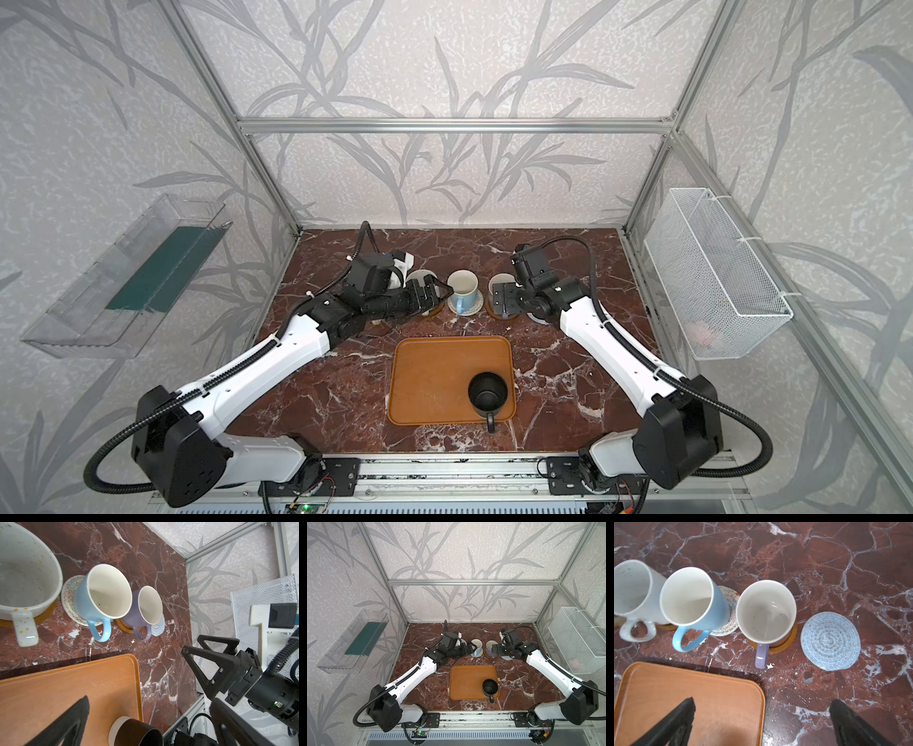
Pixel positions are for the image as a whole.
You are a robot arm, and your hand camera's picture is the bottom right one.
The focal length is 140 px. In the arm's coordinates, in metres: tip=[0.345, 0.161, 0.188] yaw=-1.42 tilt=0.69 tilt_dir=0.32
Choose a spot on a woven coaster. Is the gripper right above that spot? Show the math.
Woven coaster: at (732, 597)
Where the gripper would land: (771, 674)
Offset right in the image ~ -0.082 m
Offset up in the image ~ 0.152 m
Image right, in the arm's axes = (cos(yaw), sin(yaw)) = (cos(-1.42), sin(-1.42)) = (0.150, -0.989)
Image up, in the arm's axes = (-sin(yaw), cos(yaw)) = (0.989, 0.150)
Move = offset right * image right + offset up * image up = -0.082 * (0.150, -0.989) + 0.152 * (0.989, 0.150) = (0.138, 0.104) m
New position = tip + move = (0.345, 0.161) + (0.138, 0.104) = (0.483, 0.265) m
Distance to move = sqrt(0.138**2 + 0.104**2) = 0.173 m
Lined up (within 0.02 m)? 0.173 >= 0.02, so no
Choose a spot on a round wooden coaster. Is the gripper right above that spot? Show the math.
Round wooden coaster: at (783, 645)
Where the gripper would land: (771, 674)
Offset right in the image ~ 0.025 m
Offset up in the image ~ 0.052 m
Image right, in the arm's axes = (cos(yaw), sin(yaw)) = (cos(-1.42), sin(-1.42)) = (0.150, -0.989)
Image up, in the arm's axes = (-sin(yaw), cos(yaw)) = (0.989, 0.150)
Move = offset right * image right + offset up * image up = 0.025 * (0.150, -0.989) + 0.052 * (0.989, 0.150) = (0.055, -0.017) m
New position = tip + move = (0.345, 0.161) + (0.055, -0.017) = (0.400, 0.144) m
Distance to move = sqrt(0.055**2 + (-0.017)**2) = 0.058 m
Lined up (within 0.02 m)? 0.058 >= 0.02, so no
